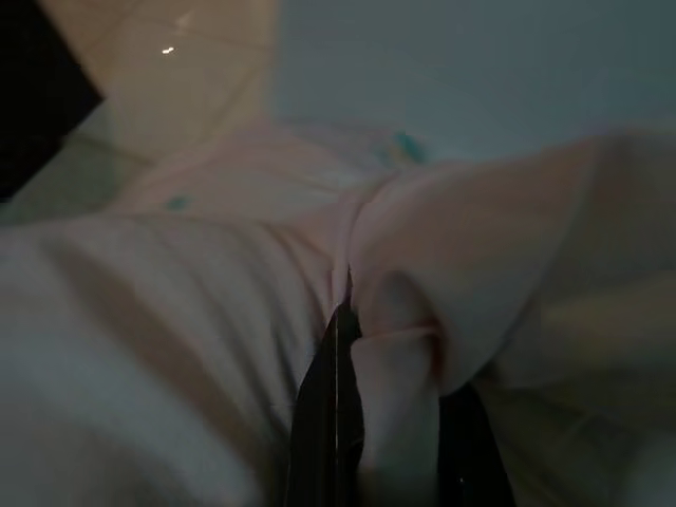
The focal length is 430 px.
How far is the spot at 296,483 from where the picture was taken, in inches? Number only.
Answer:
2.5
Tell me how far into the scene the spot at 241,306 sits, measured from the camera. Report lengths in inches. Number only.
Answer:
3.8
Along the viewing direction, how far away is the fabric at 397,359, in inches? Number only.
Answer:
2.6
